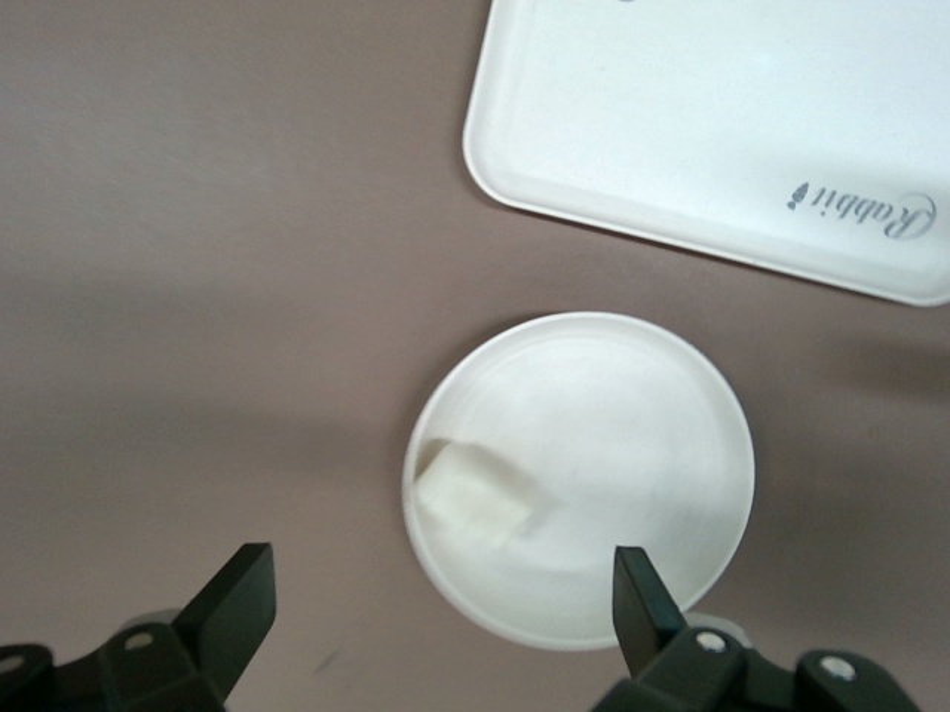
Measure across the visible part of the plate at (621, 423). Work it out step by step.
Real span ≈ 19.9 cm
Opposite edges: (417, 557), (736, 401)
Span in the image = √((736 - 417)² + (557 - 401)²) = 355 px
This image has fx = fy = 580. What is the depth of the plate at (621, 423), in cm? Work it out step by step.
Distance from the camera = focal length × real span / span in the image = 580 × 19.9 / 355 = 32.5 cm
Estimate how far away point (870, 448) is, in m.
0.346
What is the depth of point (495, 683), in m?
0.362
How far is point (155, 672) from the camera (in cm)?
9.8
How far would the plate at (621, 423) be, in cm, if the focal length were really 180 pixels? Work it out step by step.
Distance from the camera = focal length × real span / span in the image = 180 × 19.9 / 355 = 10.1 cm
